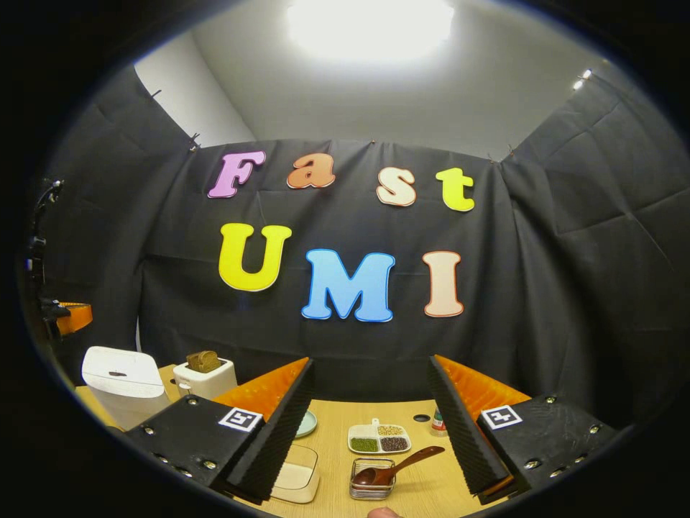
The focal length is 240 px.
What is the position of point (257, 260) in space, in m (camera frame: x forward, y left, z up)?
(0.935, 0.372, -0.007)

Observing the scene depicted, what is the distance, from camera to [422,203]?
3.290 ft

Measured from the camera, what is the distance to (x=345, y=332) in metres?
0.849

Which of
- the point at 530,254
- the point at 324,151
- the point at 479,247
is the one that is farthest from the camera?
the point at 324,151

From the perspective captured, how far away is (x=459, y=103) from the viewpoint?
1.396 meters

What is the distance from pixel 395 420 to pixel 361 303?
510mm

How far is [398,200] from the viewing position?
39.58 inches

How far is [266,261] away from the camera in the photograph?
932mm

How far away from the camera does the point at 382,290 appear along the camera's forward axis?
0.887 m

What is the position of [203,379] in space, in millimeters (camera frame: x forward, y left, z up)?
(458, 395, -359)

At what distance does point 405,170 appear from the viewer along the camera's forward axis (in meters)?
1.077

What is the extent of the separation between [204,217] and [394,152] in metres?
1.056

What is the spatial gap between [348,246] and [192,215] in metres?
0.809

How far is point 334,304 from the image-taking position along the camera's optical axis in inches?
34.61

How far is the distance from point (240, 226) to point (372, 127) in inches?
70.22

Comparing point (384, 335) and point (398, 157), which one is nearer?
point (384, 335)

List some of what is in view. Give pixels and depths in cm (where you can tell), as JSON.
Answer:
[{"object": "wire chopstick holder", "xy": [371, 483]}, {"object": "wooden spoon", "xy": [400, 462]}, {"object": "wooden table", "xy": [340, 421], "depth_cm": 56.1}]

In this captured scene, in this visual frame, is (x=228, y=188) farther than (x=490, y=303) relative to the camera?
Yes
